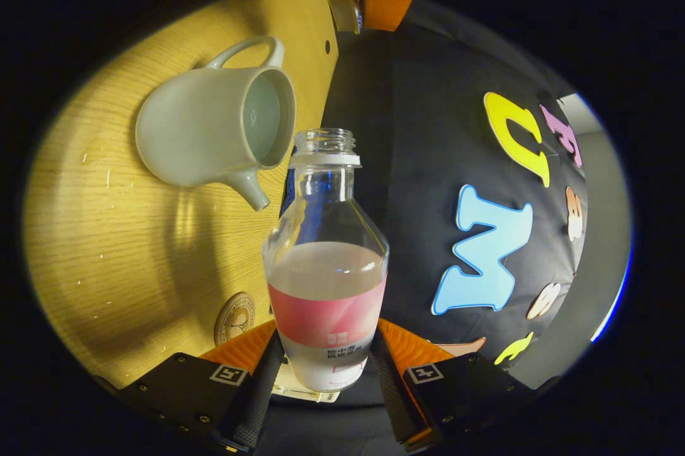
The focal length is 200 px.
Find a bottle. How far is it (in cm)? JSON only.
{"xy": [325, 247], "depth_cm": 7.3}
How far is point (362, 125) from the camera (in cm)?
39.5
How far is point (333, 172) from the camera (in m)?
0.07
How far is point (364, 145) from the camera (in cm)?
40.2
